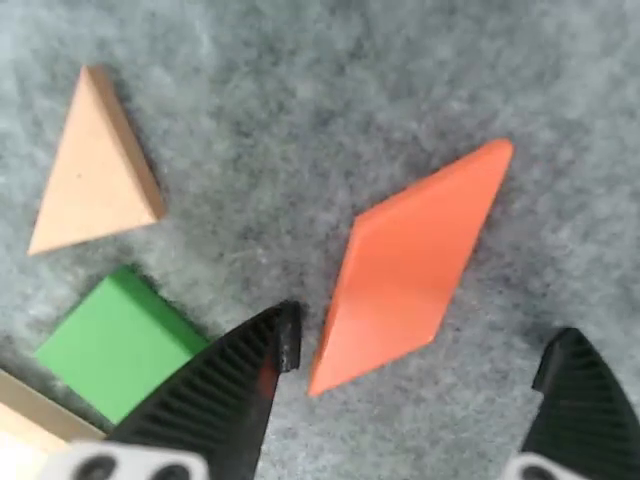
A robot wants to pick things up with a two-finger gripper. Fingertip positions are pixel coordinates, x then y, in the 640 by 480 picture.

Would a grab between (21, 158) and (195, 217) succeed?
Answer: Yes

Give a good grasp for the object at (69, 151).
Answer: [[17, 137], [207, 236]]

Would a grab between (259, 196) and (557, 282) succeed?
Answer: Yes

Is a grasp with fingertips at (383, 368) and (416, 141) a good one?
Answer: No

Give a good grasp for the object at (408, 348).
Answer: [[274, 242], [522, 292]]

